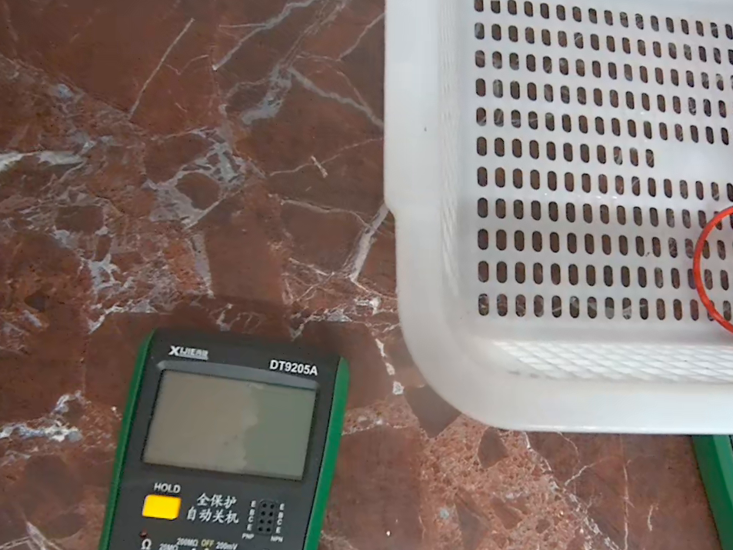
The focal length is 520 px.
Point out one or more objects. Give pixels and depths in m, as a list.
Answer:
- green multimeter (218, 524): 0.206 m

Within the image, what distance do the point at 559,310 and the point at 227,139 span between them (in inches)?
7.31

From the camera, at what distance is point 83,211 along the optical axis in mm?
265

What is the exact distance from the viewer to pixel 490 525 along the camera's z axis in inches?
9.25

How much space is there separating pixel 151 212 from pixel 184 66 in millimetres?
74

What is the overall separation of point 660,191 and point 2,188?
1.070 ft

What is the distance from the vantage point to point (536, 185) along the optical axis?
26.9 centimetres

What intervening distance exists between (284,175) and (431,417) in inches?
5.31

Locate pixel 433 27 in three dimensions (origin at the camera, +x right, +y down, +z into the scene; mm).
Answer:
(23, -74, 169)

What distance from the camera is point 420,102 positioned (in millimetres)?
163

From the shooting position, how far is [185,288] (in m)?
0.258

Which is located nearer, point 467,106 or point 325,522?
point 325,522

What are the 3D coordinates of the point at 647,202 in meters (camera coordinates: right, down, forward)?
(0.152, -0.036, 0.263)

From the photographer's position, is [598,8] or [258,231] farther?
[598,8]

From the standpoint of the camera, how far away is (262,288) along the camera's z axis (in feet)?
0.847

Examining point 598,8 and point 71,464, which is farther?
point 598,8

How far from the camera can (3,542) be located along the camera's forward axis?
0.233 m

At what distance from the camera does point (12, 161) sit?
270mm
